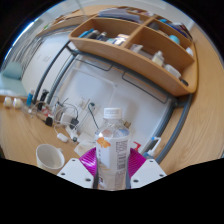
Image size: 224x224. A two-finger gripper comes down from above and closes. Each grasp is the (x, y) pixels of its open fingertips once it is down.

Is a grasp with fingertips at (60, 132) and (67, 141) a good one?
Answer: No

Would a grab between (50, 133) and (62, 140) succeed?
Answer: No

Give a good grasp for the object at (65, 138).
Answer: [[55, 136], [68, 142]]

